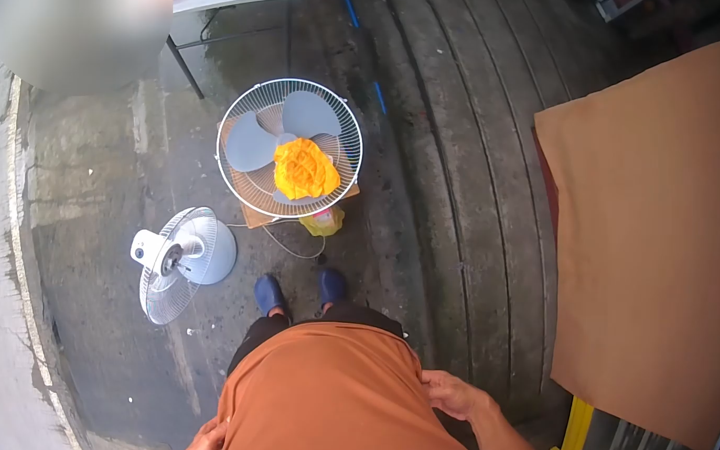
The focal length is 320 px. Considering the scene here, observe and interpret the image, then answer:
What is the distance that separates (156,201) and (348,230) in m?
0.893

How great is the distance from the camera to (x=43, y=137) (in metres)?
1.181

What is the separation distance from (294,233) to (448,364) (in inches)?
39.09

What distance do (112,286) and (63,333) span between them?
22.23 inches

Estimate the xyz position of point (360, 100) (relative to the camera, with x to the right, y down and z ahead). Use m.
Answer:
(0.017, -0.575, 1.425)

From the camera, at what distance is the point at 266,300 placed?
1.293 m

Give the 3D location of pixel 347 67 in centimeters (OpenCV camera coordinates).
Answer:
(-3.3, -77.5, 146.1)

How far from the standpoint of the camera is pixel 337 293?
140.0cm

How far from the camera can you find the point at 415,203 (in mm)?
1461

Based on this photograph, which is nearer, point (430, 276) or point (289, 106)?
point (289, 106)

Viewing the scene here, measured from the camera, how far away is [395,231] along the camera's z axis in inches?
57.54

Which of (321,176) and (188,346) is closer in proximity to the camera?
(321,176)

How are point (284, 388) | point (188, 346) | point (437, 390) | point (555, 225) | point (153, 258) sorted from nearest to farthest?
1. point (284, 388)
2. point (437, 390)
3. point (153, 258)
4. point (188, 346)
5. point (555, 225)

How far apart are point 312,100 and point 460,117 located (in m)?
0.826

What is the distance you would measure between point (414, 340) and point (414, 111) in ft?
3.517

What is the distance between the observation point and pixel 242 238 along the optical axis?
1349mm

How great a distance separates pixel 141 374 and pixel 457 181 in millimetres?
1846

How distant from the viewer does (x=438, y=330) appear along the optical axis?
4.826 ft

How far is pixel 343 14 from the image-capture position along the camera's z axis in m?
1.419

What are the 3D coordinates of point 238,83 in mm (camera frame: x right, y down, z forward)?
(-567, -703, 1390)

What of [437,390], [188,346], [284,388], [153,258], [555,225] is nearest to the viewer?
[284,388]

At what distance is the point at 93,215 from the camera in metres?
1.233

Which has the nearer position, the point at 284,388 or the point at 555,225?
the point at 284,388
